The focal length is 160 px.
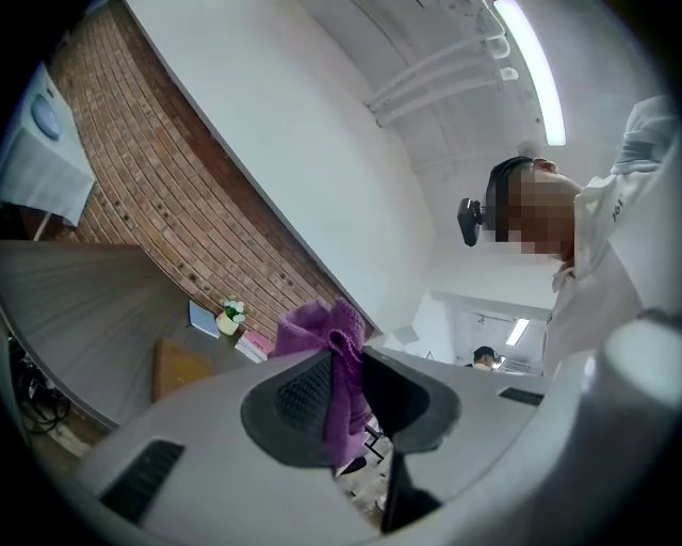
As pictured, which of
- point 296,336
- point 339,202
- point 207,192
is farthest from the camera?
point 339,202

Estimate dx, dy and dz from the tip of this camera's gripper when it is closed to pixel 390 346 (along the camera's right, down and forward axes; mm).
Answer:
(492, 766, 1459)

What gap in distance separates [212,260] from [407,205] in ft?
5.924

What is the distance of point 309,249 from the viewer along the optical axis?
99.3 centimetres

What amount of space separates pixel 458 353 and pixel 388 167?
5.862 metres

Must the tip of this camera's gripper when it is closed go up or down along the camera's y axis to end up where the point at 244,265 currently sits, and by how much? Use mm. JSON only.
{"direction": "up", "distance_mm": 75}

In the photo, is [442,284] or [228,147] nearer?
[228,147]

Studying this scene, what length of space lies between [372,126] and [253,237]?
145.4 cm

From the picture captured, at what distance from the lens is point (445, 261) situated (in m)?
1.848

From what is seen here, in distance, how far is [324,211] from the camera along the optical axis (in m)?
0.999

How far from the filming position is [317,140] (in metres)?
0.895

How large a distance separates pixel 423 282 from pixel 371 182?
1292 millimetres

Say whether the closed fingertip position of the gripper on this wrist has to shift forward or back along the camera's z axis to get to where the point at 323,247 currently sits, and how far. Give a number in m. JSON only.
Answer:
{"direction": "forward", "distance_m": 0.912}

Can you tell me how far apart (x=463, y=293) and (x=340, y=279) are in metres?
1.339

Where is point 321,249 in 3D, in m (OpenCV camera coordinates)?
(-0.140, -0.127, 1.013)

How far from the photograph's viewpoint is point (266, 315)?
0.954m

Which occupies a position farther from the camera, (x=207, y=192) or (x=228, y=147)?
(x=207, y=192)

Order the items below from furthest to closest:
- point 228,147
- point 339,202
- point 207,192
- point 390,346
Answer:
point 390,346, point 339,202, point 207,192, point 228,147

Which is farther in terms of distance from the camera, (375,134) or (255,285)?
(375,134)

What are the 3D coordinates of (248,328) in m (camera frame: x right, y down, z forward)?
(-0.586, 0.374, 0.880)

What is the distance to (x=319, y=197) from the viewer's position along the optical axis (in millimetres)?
962

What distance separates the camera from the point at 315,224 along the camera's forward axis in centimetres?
96.9

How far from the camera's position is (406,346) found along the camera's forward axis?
5.903 feet

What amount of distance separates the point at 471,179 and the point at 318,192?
1744 mm

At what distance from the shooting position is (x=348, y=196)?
1.112m

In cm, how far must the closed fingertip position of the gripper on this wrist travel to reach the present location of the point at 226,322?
84.7

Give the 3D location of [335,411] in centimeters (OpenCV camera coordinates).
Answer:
(-0.6, 10.8, 9.8)
